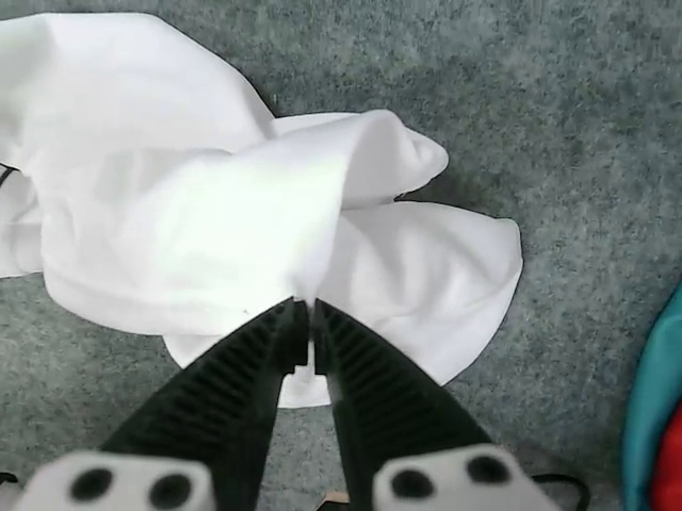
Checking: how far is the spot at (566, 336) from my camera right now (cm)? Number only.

21.0

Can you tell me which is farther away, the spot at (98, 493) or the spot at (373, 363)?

spot at (373, 363)

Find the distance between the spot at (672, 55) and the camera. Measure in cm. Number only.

17.0

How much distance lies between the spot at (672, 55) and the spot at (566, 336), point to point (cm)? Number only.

11.5

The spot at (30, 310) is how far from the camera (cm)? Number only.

23.3

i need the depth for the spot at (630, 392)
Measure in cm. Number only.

21.3

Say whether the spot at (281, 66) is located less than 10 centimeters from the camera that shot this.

no

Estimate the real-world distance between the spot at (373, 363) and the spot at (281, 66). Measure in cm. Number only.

12.6

